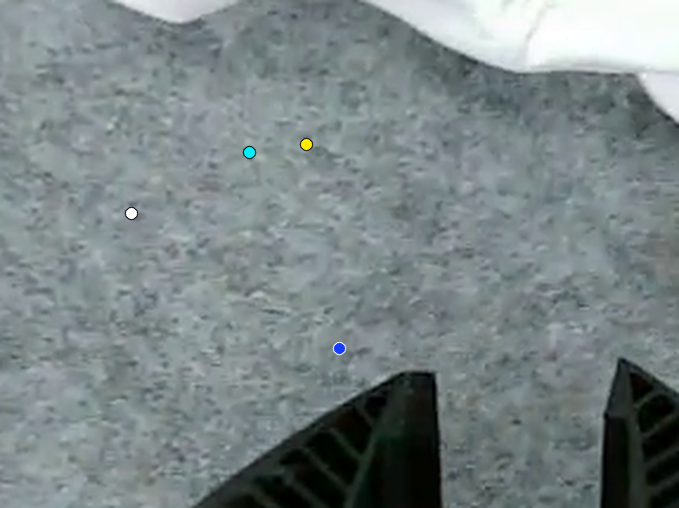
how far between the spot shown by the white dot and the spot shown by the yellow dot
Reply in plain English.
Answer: Straight-line distance, the spot shown by the white dot to the spot shown by the yellow dot: 1.3 inches.
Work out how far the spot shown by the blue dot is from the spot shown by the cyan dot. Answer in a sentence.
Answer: Between the spot shown by the blue dot and the spot shown by the cyan dot, the distance is 1.5 inches.
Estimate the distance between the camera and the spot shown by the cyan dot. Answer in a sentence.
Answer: The distance between the lens and the spot shown by the cyan dot is 6.9 inches.
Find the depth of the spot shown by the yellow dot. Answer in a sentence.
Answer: From where the picture was taken, the spot shown by the yellow dot is about 6.8 inches away.
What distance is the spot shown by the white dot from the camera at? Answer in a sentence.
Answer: Looking through the camera, the spot shown by the white dot is about 7.2 inches away.
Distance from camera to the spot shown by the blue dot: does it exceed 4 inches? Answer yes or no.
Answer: yes
